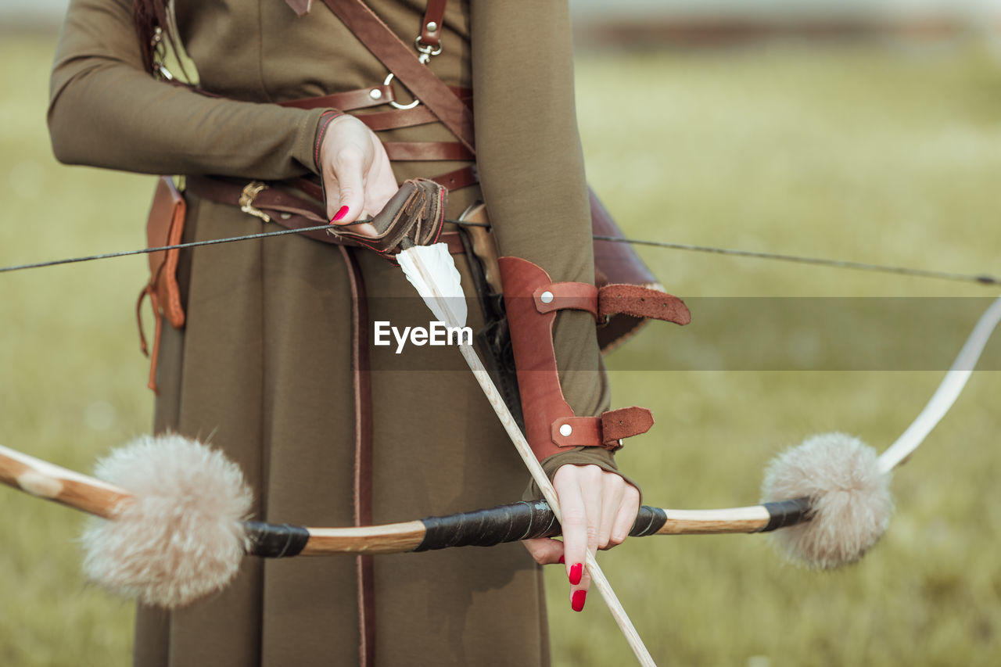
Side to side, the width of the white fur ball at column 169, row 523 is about thirteen centimetres.
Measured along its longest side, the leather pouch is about twenty-two centimetres.
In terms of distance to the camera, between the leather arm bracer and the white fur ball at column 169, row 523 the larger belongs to the leather arm bracer.
